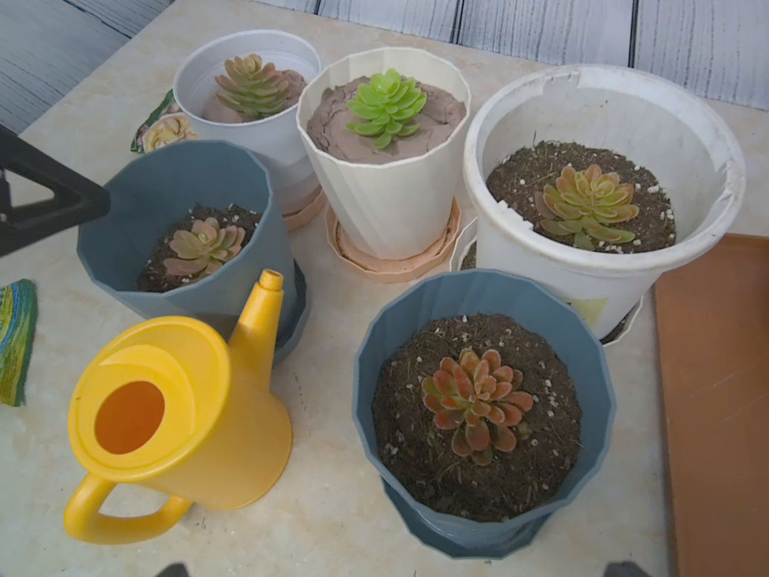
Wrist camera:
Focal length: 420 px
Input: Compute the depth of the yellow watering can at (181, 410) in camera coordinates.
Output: That's 23.3 cm.
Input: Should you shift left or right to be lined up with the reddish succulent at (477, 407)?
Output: From what I can see, right.
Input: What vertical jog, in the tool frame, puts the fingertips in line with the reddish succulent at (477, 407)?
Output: Move 5.7 cm down.
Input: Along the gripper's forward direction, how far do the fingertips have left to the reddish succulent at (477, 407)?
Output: 13.6 cm.
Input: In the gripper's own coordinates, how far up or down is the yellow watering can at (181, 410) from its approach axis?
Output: It's 5.3 cm down in the gripper's frame.
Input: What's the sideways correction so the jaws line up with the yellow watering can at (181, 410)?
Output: It's 12.4 cm to the left.
